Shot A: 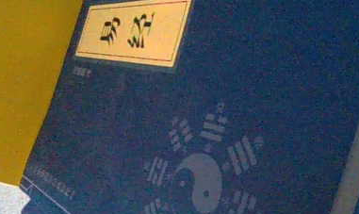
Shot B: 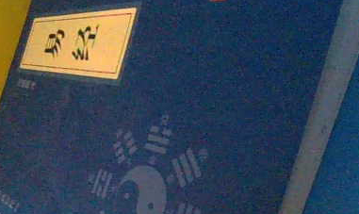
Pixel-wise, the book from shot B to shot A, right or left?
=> right
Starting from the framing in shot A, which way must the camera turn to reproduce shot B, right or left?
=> right
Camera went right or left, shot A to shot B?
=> right
